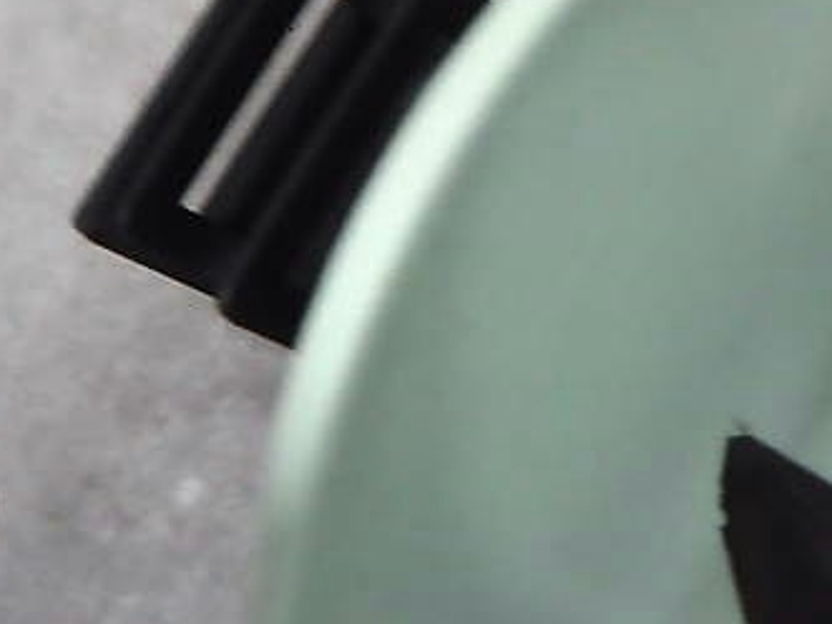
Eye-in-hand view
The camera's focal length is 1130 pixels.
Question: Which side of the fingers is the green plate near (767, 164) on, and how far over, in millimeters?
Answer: It's 58 mm right.

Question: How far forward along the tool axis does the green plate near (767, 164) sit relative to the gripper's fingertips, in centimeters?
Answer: Approx. 4.7 cm.

